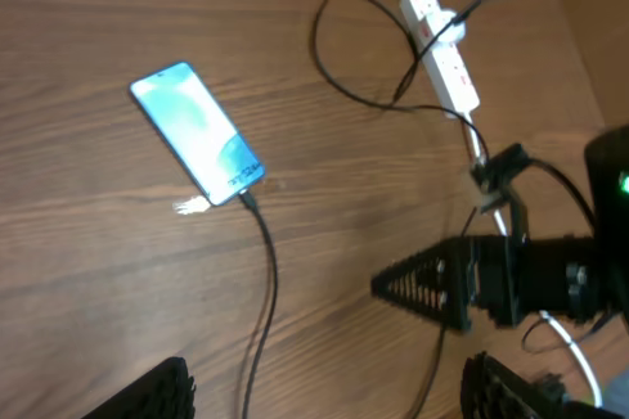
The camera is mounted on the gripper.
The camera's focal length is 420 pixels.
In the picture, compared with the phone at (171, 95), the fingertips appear lower.
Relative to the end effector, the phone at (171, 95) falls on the left.
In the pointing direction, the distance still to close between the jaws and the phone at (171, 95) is 0.399 m.
